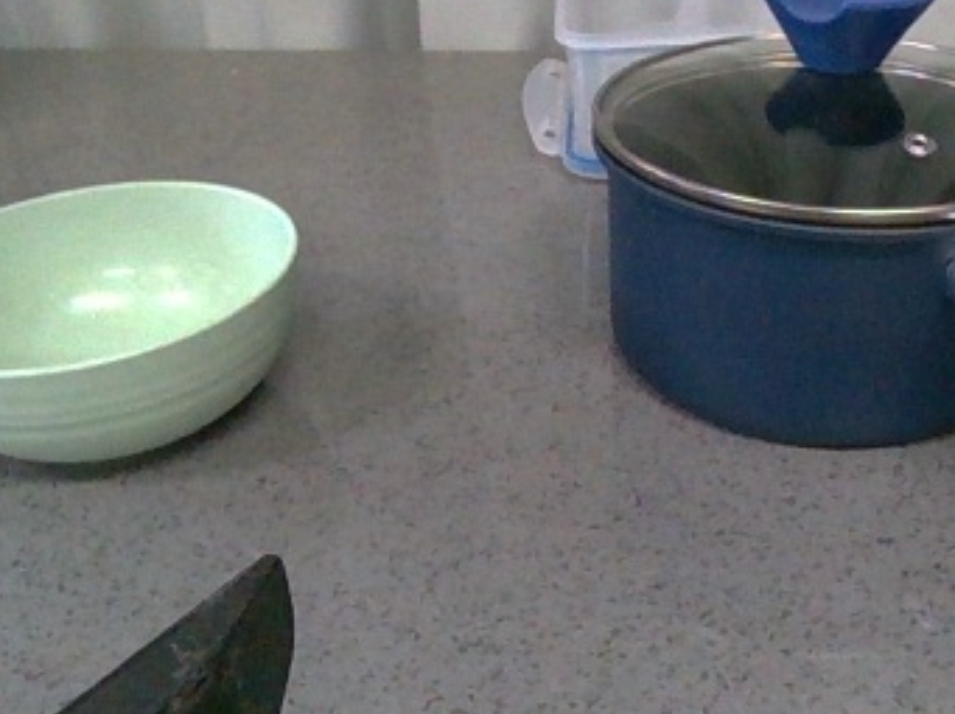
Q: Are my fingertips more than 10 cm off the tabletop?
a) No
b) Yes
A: b)
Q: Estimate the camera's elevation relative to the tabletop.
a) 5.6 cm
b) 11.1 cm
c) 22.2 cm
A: c)
